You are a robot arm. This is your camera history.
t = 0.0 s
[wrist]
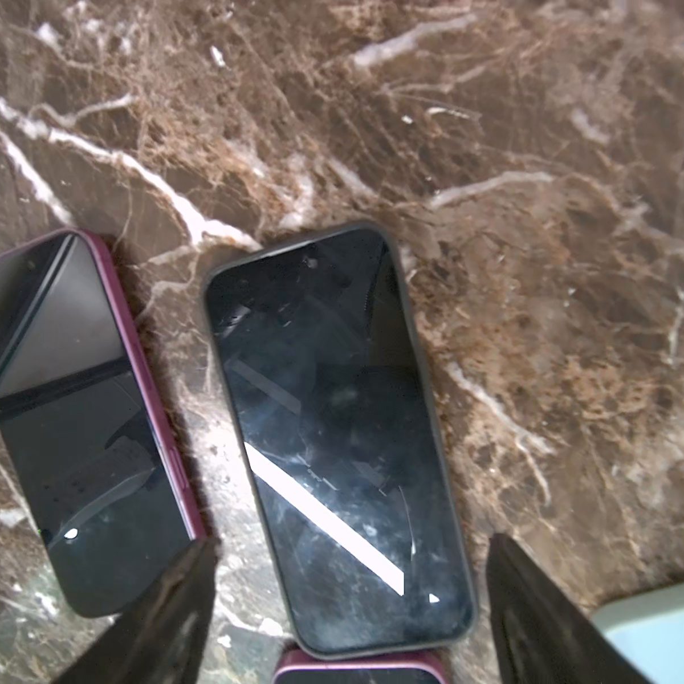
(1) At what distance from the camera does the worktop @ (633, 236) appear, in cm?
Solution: From the lens, the worktop @ (633, 236) is about 12.9 centimeters away.
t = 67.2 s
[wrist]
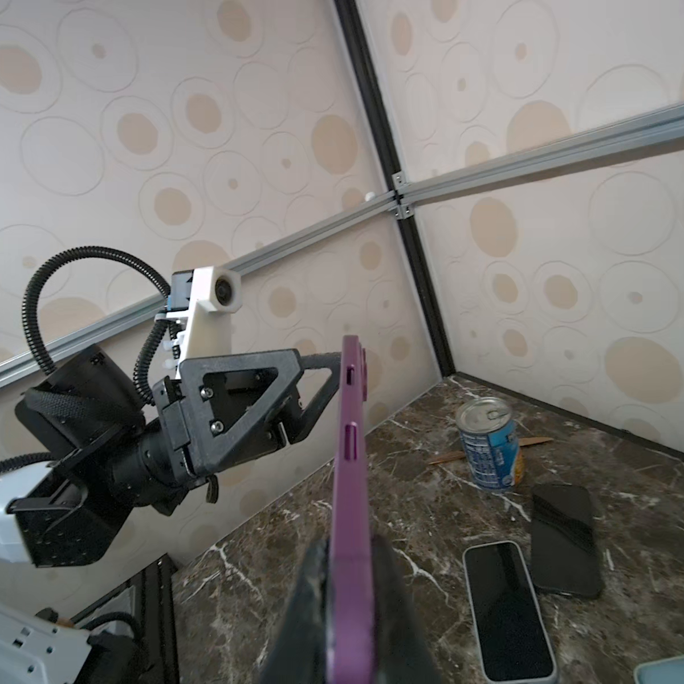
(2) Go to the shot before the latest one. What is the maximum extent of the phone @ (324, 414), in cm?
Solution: Measured along its longest side, the phone @ (324, 414) is about 15.5 centimeters.
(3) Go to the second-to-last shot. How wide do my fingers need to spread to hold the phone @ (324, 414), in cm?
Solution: In reality, the phone @ (324, 414) is 7.4 centimeters wide.
